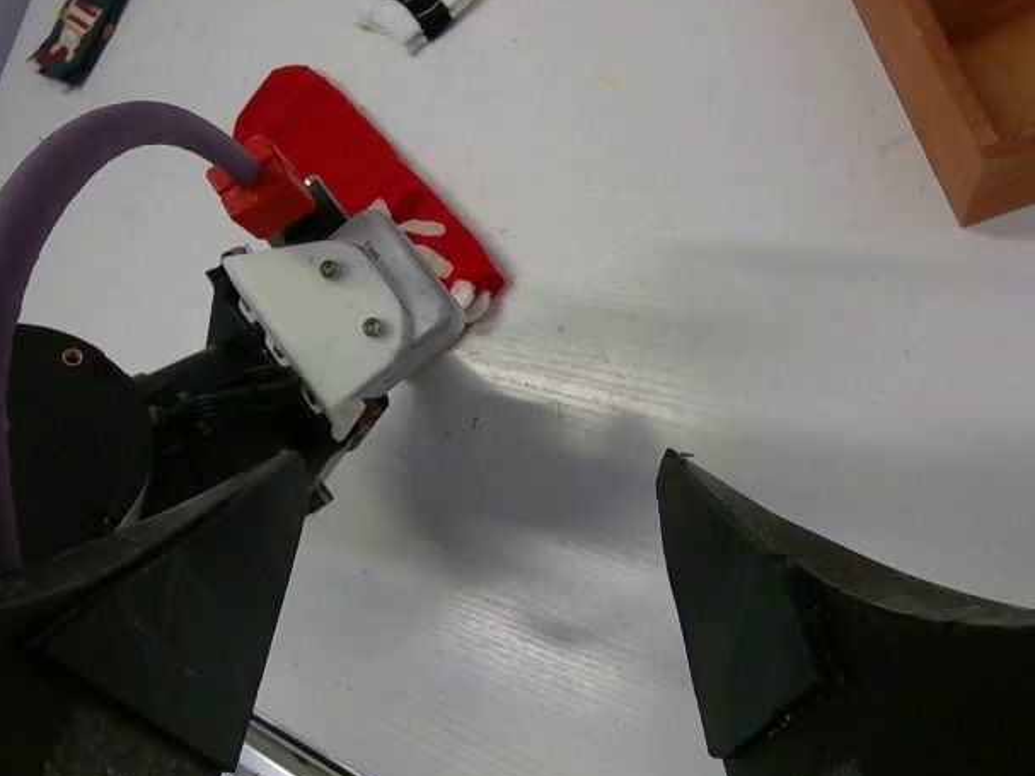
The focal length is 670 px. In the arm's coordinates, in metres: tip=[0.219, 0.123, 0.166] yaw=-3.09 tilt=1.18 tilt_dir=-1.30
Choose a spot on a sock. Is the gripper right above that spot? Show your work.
Sock: pixel (324, 135)
Going straight down, the gripper lands at: (666, 513)
Error right in the image ≈ -0.198 m
Error up in the image ≈ 0.238 m
Image right, in the arm's axes = (cos(yaw), sin(yaw)) = (cos(-3.09), sin(-3.09)) = (-0.999, -0.052)
Image up, in the arm's axes = (-sin(yaw), cos(yaw)) = (0.052, -0.999)
Move = error right × image right + error up × image up = -0.198 × (-0.999, -0.052) + 0.238 × (0.052, -0.999) = (0.210, -0.227) m
Target = tip + move = (0.219, 0.123) + (0.210, -0.227) = (0.429, -0.104) m
Length of the move = √(0.210² + (-0.227)²) = 0.309 m
Lined up (within 0.02 m)? 0.309 ≥ 0.02, so no
